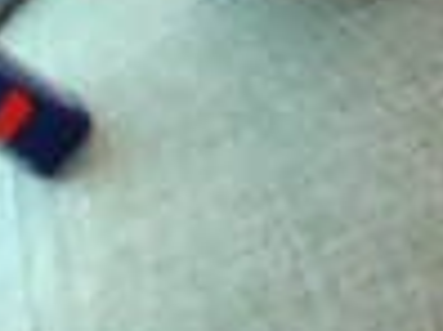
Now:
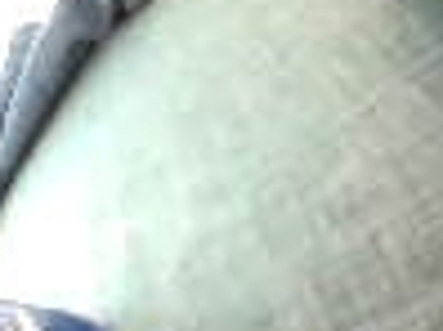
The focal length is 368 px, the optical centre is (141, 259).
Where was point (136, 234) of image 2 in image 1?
[60, 53]
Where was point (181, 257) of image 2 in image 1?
[82, 52]
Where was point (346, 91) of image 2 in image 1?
out of view
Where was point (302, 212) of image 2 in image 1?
[132, 22]
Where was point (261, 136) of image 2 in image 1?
[123, 4]
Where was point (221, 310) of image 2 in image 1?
[97, 60]
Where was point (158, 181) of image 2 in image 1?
[74, 30]
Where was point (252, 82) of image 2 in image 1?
out of view
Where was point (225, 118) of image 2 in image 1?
[110, 1]
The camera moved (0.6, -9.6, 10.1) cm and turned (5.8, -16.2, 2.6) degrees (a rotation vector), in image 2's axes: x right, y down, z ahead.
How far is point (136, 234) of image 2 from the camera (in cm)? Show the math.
Match in image 1: (60, 53)
Lens distortion: too large to triangulate
Depth by eye ≈ 11.5 cm
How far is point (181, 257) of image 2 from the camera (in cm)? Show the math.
Match in image 1: (82, 52)
Lens distortion: too large to triangulate
Depth by eye ≈ 9.5 cm
